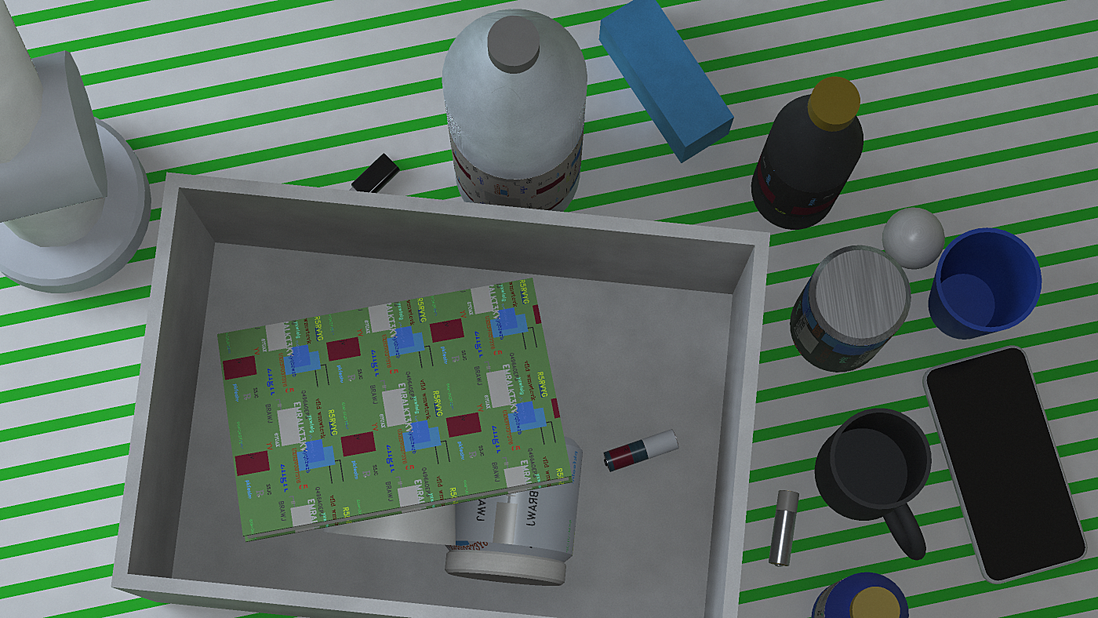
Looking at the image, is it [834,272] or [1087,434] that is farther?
[1087,434]

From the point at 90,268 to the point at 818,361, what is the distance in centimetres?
50.0

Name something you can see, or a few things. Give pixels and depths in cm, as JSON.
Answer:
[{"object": "block", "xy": [665, 78], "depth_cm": 159.3}, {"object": "can", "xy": [850, 308], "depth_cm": 148.8}]

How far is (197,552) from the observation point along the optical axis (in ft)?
5.17

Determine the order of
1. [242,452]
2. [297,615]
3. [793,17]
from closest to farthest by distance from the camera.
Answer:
1. [242,452]
2. [297,615]
3. [793,17]

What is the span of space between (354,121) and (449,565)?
12.99 inches

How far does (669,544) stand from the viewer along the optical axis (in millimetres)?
1580

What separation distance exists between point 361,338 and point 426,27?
0.921ft

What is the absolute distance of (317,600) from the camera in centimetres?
140.6

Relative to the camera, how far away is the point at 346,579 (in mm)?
1574

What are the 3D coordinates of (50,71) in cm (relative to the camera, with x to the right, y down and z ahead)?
(-30.4, -14.5, 141.5)

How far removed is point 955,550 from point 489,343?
0.36 m

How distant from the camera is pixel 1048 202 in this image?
1.63 metres

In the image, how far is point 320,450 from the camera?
144.0cm

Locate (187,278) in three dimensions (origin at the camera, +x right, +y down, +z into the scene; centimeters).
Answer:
(-23.7, -2.0, 151.8)

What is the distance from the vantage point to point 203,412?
5.230 ft

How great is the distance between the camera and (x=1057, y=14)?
165.1cm

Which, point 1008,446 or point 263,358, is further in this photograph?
point 1008,446
